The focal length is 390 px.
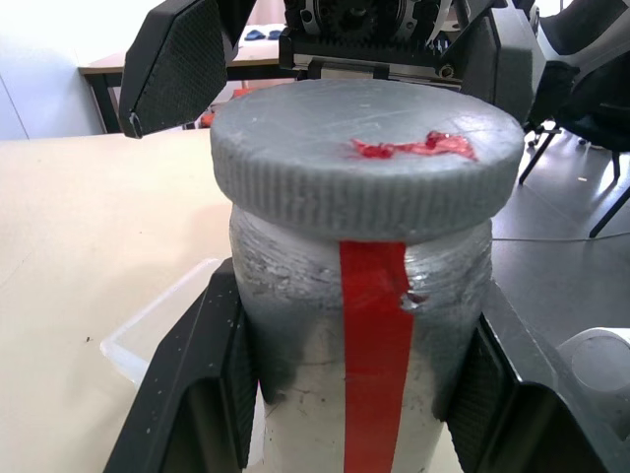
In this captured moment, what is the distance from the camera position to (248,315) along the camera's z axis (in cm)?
7.0

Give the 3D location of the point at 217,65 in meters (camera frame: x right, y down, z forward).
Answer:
(-0.028, -0.049, 0.111)

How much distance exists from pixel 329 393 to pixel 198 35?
0.091m

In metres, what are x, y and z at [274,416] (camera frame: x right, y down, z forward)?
(-0.008, 0.036, 0.078)

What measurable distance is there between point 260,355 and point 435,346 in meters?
0.031

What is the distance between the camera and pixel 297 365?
6.4 centimetres

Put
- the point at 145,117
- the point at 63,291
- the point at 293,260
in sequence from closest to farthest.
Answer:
the point at 293,260 → the point at 145,117 → the point at 63,291

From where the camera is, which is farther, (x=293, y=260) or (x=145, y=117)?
(x=145, y=117)

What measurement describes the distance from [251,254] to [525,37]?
8.3cm

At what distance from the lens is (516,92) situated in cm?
8.7

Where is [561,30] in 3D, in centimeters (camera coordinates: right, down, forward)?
(16.9, -14.1, 26.1)

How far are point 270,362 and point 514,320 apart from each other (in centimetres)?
4.3

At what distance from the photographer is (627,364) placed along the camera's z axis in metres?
0.311

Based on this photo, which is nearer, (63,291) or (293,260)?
(293,260)

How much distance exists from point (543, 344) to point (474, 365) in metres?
0.011

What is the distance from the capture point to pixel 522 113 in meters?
0.086

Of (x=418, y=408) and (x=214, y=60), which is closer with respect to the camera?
(x=418, y=408)

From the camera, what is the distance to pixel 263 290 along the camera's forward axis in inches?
2.46

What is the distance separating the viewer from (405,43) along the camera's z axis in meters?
0.128

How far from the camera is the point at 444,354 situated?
6.3 cm

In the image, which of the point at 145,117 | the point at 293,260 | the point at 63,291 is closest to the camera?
the point at 293,260

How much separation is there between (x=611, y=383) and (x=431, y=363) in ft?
1.146

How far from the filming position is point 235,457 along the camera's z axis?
0.070m
